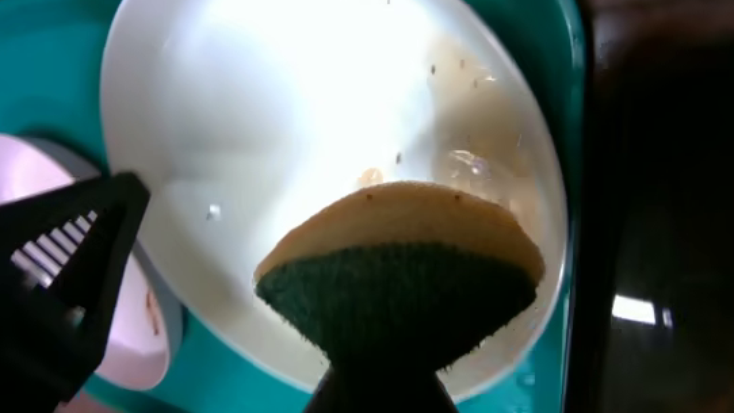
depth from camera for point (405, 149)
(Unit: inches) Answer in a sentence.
Point (405, 149) appears at a camera distance of 6.1 in.
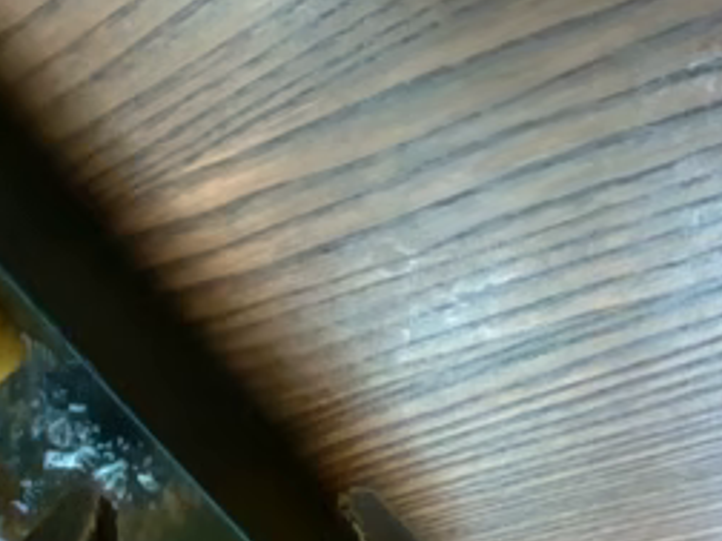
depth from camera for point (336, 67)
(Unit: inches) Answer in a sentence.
Point (336, 67) appears at a camera distance of 7.3 in.
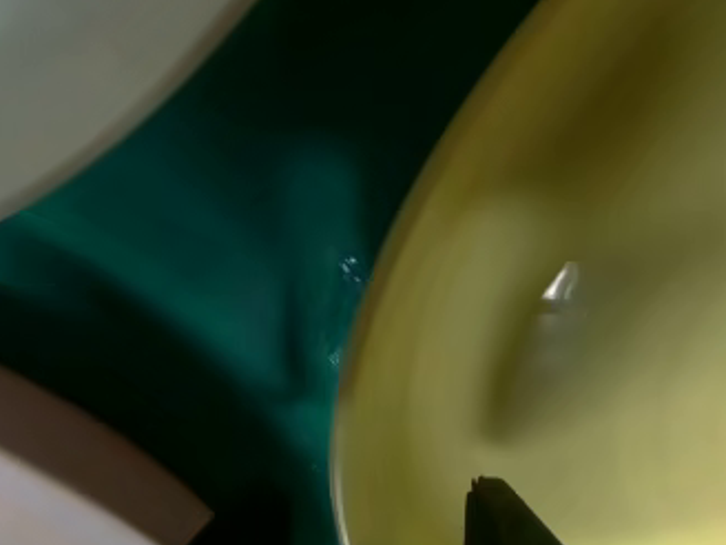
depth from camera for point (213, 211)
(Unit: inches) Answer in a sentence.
Point (213, 211) appears at a camera distance of 3.5 in.
